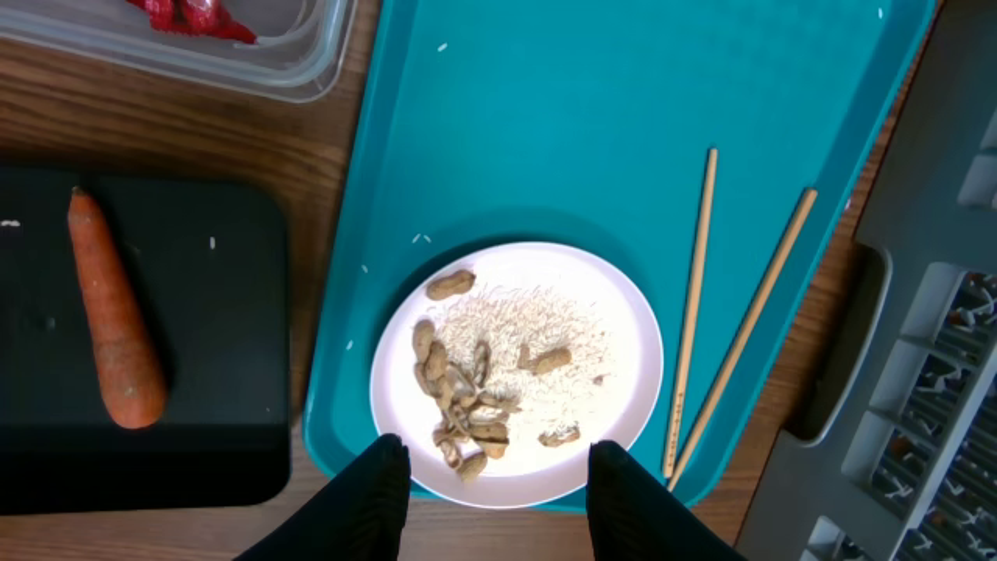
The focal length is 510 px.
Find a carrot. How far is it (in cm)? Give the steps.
Position in the image: (130, 373)
Opposite edges: (95, 201), (141, 427)
Span in pixels = sqrt((141 - 95)^2 + (427 - 201)^2) = 231 px
Actual span: about 12.1 cm
Depth = focal length * actual span / span in pixels = 510 * 12.1 / 231 = 26.7 cm
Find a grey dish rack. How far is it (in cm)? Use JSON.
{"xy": [877, 490], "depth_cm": 32.9}
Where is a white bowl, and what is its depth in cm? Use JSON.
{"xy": [517, 265], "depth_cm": 30.8}
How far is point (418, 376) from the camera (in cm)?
31.5
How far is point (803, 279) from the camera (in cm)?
33.9
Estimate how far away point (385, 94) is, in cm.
26.4
